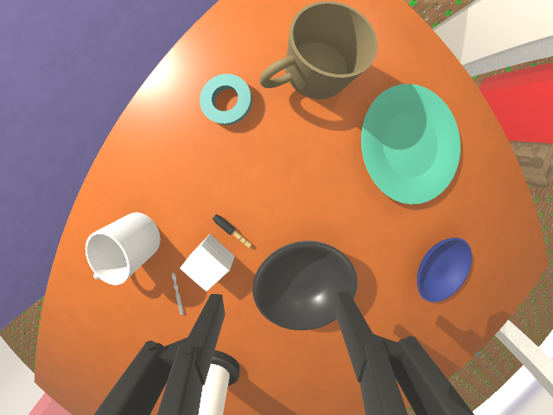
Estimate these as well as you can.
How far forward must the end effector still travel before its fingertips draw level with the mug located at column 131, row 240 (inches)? About 5.3 inches along the axis.
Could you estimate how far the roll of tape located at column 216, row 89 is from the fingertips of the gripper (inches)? Close to 9.9 inches.
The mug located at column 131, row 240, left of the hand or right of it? Pretty sure it's left.
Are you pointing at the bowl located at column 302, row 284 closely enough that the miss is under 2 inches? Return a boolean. false
